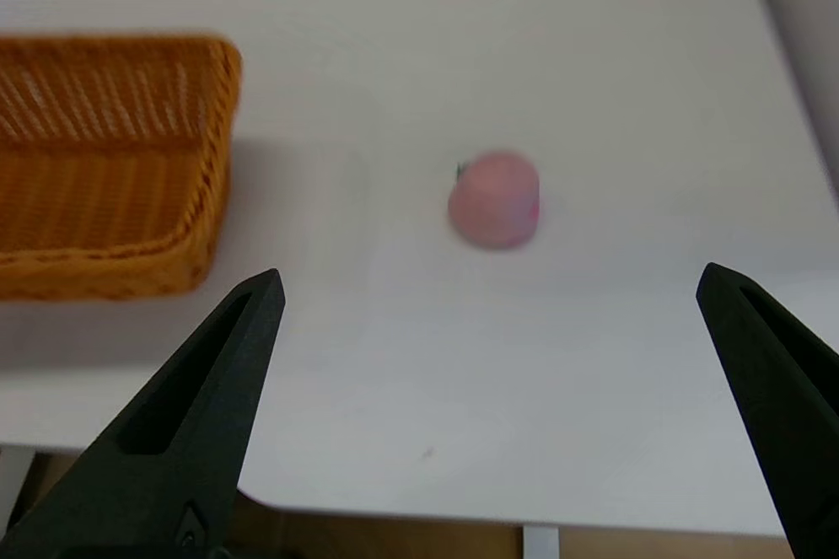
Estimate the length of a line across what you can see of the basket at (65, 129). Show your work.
Real size ≈ 17.9 cm
Edge pixels: (69, 38), (69, 298)
Apparent size = 298 − 38 = 260 px
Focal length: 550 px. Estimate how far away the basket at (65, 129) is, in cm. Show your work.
Depth = focal length × real size / apparent size = 550 × 17.9 / 260 = 37.9 cm
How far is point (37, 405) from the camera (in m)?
0.33
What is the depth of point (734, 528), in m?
0.28
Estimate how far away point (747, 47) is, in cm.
48.9
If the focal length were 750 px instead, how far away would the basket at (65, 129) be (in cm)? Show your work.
Depth = focal length × real size / apparent size = 750 × 17.9 / 260 = 51.6 cm
